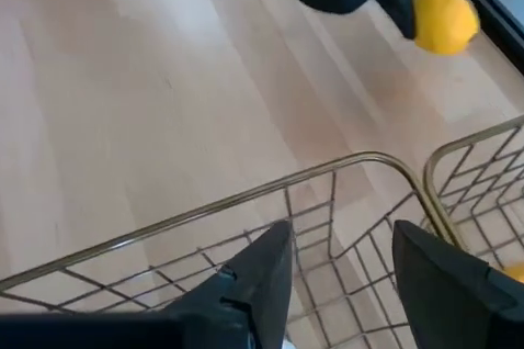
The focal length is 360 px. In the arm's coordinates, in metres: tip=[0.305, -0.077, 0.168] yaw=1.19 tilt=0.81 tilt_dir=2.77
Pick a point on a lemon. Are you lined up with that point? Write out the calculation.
Lemon: at (444, 10)
Where the gripper would land if lowered straight down: (319, 307)
Error right in the picture ≈ 0.105 m
Error up in the picture ≈ 0.226 m
Picture right, in the arm's axes = (cos(yaw), sin(yaw)) = (cos(1.19), sin(1.19)) = (0.372, 0.928)
Picture up, in the arm's axes = (-sin(yaw), cos(yaw)) = (-0.928, 0.372)
Move = error right × picture right + error up × picture up = 0.105 × (0.372, 0.928) + 0.226 × (-0.928, 0.372) = (-0.171, 0.182) m
Goal = tip + move = (0.305, -0.077) + (-0.171, 0.182) = (0.134, 0.105) m
Distance to move = √((-0.171)² + 0.182²) = 0.250 m
Lined up (within 0.02 m)? 0.250 ≥ 0.02, so no
